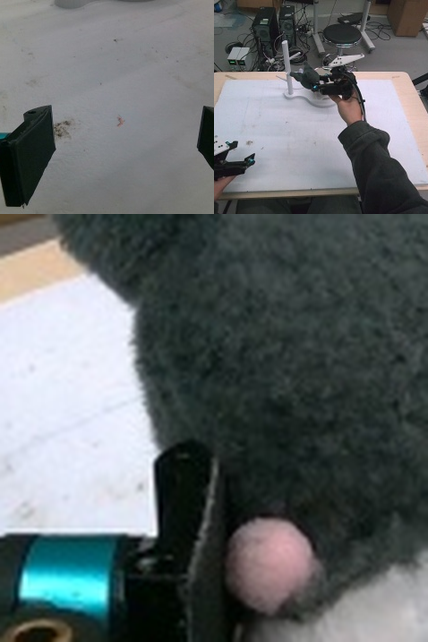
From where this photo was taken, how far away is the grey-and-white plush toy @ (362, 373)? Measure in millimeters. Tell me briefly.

I'd say 74 millimeters.

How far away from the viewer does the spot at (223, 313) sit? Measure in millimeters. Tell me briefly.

Depth: 78 millimeters.

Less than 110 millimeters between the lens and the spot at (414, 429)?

Yes

